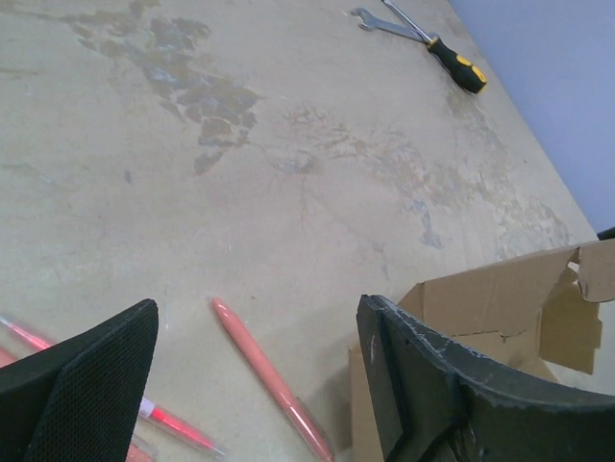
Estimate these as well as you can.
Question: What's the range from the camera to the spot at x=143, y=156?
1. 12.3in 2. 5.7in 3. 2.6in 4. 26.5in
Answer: 1

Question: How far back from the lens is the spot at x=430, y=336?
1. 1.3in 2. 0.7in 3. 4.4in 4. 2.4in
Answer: 3

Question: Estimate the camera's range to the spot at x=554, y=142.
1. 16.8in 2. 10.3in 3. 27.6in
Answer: 3

